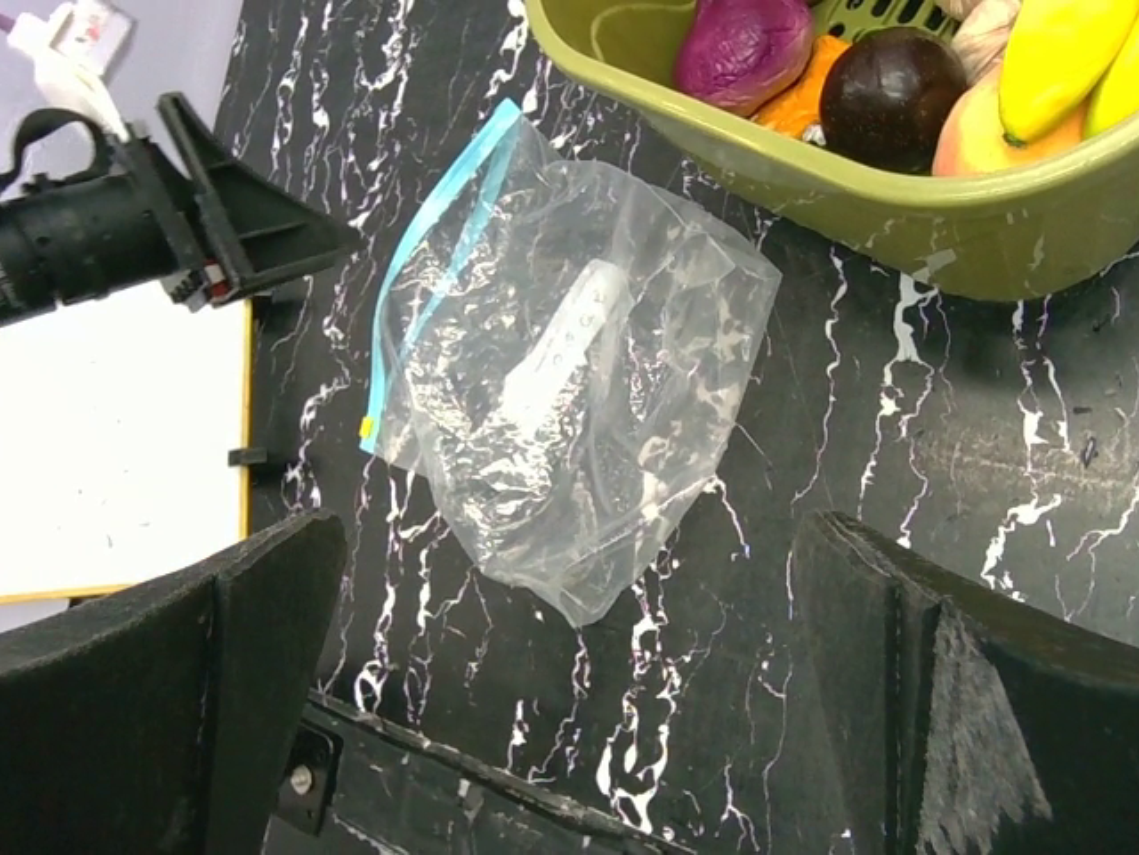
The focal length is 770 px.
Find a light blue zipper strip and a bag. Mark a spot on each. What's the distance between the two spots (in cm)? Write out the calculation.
Light blue zipper strip: pixel (500, 123), depth ≈ 52.3 cm
Bag: pixel (573, 294), depth ≈ 50.4 cm
Difference in the image plane ≈ 13.0 cm
Depth difference = 52.3 − 50.4 = 1.9 cm
Total distance = √(difference in the image plane² + depth difference²) = √(13.0² + 1.9²) = 13.1 cm
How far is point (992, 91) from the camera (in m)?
0.295
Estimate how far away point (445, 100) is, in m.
0.603
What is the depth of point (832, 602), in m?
0.126
